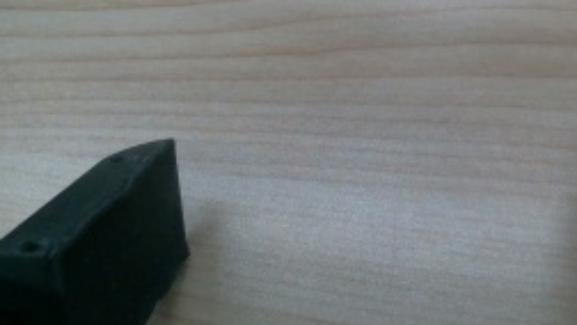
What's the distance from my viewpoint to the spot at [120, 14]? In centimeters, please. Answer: around 13.2 centimetres
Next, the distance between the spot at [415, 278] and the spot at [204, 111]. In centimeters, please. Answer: around 5.9 centimetres
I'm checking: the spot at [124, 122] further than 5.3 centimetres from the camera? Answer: yes
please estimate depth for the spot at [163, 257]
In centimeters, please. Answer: around 8.3 centimetres
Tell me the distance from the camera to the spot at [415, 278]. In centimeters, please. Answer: around 9.5 centimetres
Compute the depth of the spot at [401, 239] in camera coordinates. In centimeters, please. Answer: around 9.9 centimetres
